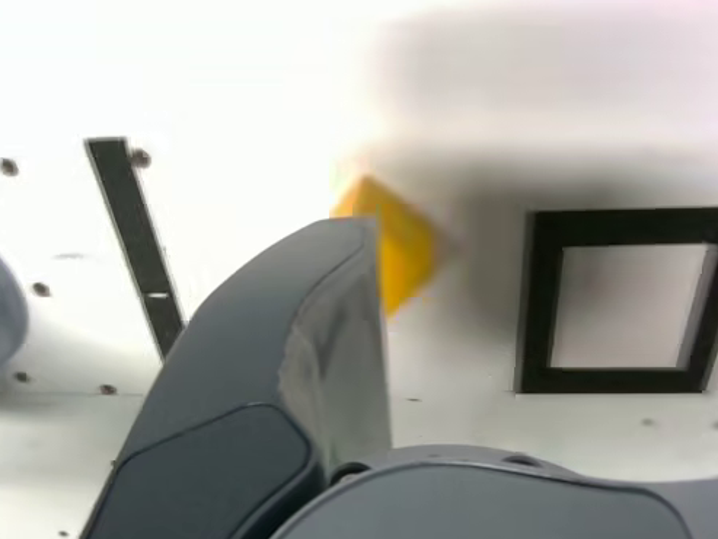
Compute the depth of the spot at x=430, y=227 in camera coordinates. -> Looks like 25.3cm.
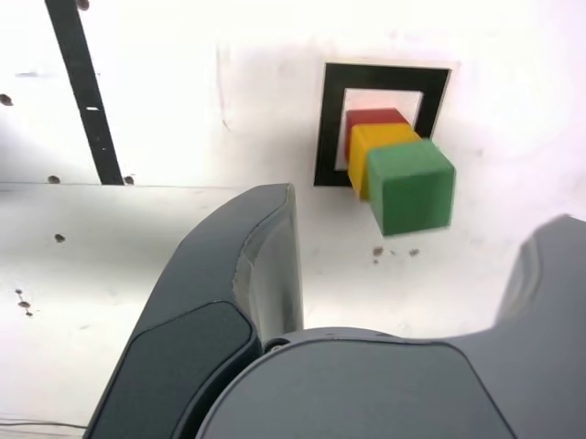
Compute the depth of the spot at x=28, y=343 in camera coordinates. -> Looks like 43.7cm.
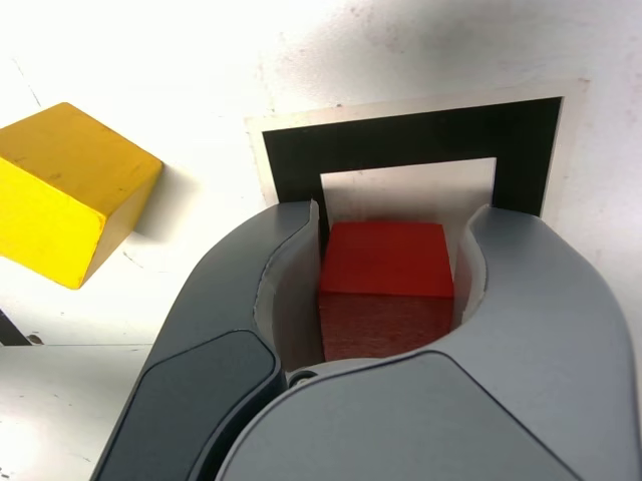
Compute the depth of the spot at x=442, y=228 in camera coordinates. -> Looks like 13.8cm.
